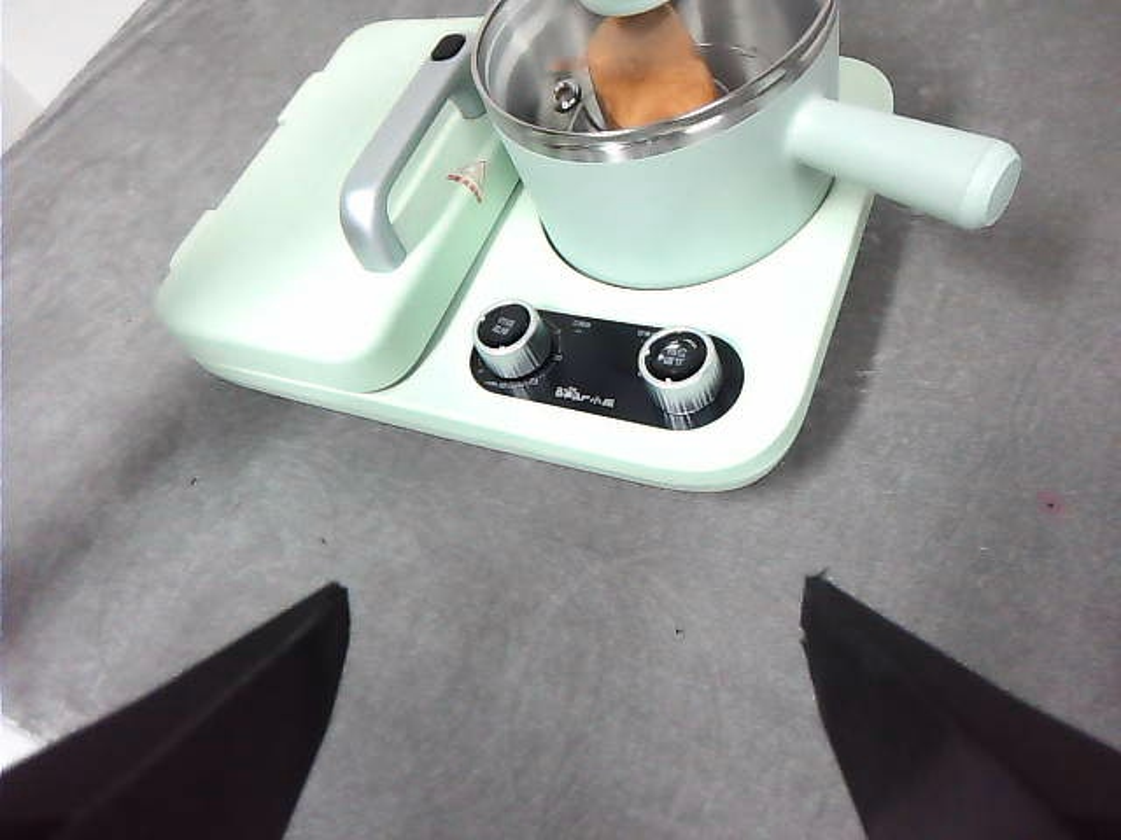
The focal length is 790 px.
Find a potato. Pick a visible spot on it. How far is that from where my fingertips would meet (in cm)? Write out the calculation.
Where the fingertips would meet: at (580, 607), depth ≈ 12.3 cm
Potato: at (648, 74), depth ≈ 33.0 cm
Forward = object depth - fingertip depth = 33.0 - 12.3 = 20.7 cm
Right of the fingertips ≈ 3.0 cm
Down from the fingertips ≈ -17.3 cm
Total distance = sqrt(forward^2 + right^2 + down^2) = sqrt(20.7^2 + 3.0^2 + (-17.3)^2) = 27.1 cm
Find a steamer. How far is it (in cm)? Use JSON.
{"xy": [675, 195], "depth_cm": 32.4}
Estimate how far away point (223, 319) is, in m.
0.412
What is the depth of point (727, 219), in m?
0.340
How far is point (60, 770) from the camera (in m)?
0.073
